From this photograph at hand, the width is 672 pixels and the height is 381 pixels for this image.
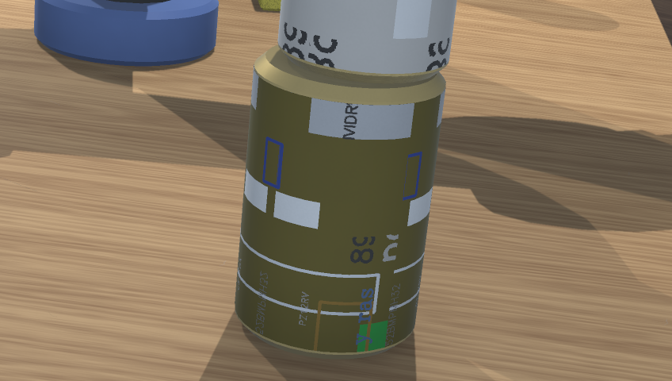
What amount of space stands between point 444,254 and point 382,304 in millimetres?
121

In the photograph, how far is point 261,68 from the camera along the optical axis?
1.795ft

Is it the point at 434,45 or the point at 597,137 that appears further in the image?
the point at 597,137

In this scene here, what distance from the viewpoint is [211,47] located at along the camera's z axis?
94.7 centimetres

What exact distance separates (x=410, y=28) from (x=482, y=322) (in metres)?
0.146

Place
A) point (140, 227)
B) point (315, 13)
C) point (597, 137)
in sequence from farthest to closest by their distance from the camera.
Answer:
point (597, 137)
point (140, 227)
point (315, 13)

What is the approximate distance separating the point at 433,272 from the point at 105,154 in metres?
0.201

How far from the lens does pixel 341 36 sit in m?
0.525

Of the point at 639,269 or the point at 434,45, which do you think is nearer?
the point at 434,45

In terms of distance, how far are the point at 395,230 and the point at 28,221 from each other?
0.650ft

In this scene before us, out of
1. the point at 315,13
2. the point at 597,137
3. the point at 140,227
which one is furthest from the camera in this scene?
the point at 597,137

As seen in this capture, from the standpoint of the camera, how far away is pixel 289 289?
21.82 inches

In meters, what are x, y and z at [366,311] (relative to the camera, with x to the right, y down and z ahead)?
(0.012, 0.046, 0.557)

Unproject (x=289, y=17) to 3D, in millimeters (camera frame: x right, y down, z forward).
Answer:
(-17, -64, 539)

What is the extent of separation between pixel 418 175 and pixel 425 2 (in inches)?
2.60

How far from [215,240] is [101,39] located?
0.277 metres

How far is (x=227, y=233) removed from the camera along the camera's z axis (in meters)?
0.673

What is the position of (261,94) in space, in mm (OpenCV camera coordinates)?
(-28, -36, 545)

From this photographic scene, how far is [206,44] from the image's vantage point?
0.938 meters

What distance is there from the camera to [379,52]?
526mm

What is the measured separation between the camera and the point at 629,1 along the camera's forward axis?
123.4cm

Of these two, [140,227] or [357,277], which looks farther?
[140,227]

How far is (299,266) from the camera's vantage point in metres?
0.549
